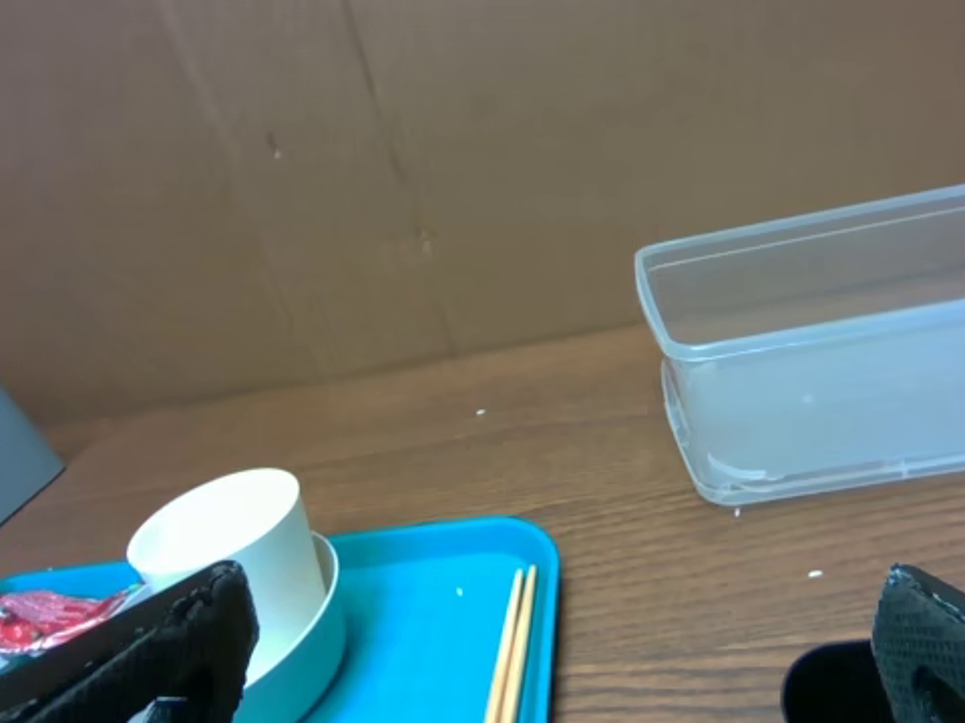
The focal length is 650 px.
Prompt: Is the gripper to the left of the white cup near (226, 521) in the image?
Response: no

Prompt: Does aligning the hand with the teal tray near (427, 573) involve moving right?
Response: no

Prompt: Relative to where the hand is now, is the chopstick near (511, 661) left or right?
Response: left

Prompt: Approach-axis distance from fingertips to the teal tray, please.
Response: 216mm

Prompt: Relative to the claw's center line in the wrist camera, how far up or down is the chopstick near (511, 661)?
Response: 181mm down

